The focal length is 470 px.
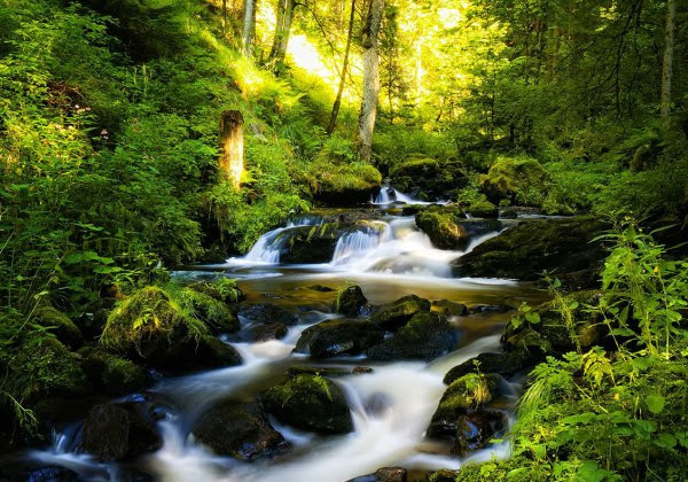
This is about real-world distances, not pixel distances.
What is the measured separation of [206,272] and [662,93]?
8.66 meters

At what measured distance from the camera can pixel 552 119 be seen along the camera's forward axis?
796 centimetres

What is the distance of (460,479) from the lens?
109 inches

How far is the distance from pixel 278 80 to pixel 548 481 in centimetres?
1616

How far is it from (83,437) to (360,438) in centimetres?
222

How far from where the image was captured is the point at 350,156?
48.8 ft

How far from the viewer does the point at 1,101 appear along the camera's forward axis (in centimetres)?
633

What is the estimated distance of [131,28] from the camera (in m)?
12.0

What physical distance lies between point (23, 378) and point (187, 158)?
5605 millimetres

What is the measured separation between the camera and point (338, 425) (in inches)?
163

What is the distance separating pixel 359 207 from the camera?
14.2m

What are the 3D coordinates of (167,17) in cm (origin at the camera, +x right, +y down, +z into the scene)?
(-436, -553, 1177)

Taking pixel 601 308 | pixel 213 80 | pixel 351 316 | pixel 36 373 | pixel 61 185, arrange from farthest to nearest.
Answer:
pixel 213 80 > pixel 351 316 > pixel 61 185 > pixel 36 373 > pixel 601 308

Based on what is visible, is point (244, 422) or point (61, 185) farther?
point (61, 185)

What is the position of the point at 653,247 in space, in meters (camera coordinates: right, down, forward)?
(1.91, 0.04, 2.94)

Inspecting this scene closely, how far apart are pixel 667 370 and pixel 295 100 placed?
48.8 feet

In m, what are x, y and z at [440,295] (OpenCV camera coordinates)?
(1.58, 0.89, 7.75)

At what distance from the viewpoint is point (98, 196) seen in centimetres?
582

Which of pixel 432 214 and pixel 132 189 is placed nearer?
pixel 132 189

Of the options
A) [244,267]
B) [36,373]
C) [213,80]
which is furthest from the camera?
[213,80]

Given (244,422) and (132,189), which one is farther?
(132,189)

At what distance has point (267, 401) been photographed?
4.28m

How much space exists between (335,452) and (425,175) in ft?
48.3
